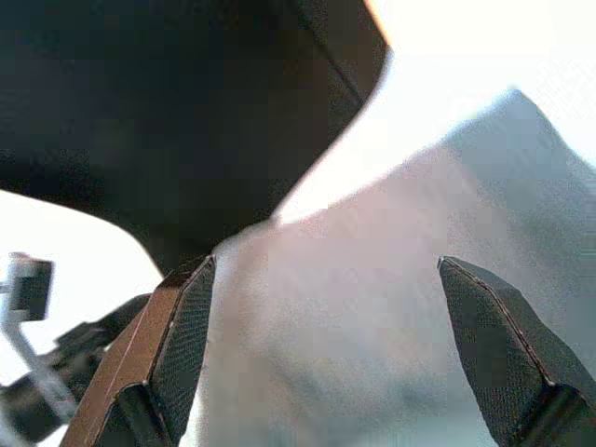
(1) Distance between the surface at (199, 263) and the surface at (184, 376) please
Measure in cm.
Solution: 3.2 centimetres.
(2) Compare the depth of the surface at (165, 408) and the surface at (199, 263). Which is farther?
Solution: The surface at (199, 263).
(3) Guess how far the surface at (510, 145) is from the lens. Measure in cm.
Solution: 24.5 centimetres.
(4) Quick one: depth of the surface at (184, 376) in cm?
Solution: 8.1 centimetres.
(5) Tell me the distance from the camera to the surface at (399, 176). Measure in cm.
Solution: 27.7 centimetres.
(6) Please determine how far apart the surface at (535, 394) and the surface at (399, 176) are. Measure in cm.
Solution: 22.0 centimetres.
(7) I need to know if the surface at (535, 394) is closer than 9 centimetres to the camera. Answer yes or no.
Solution: Yes.
